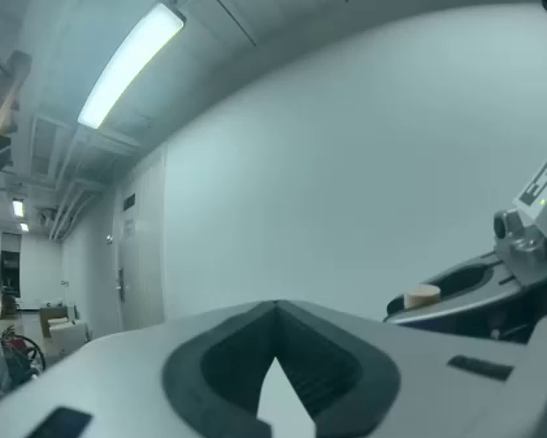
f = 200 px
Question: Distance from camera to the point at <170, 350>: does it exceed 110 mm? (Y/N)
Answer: N.

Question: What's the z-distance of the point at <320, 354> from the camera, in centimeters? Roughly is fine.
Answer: 8 cm.

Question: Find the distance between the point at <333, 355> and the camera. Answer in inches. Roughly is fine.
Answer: 3 in.

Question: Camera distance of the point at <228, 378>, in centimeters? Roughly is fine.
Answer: 8 cm.

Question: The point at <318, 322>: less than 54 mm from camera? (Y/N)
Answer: N.

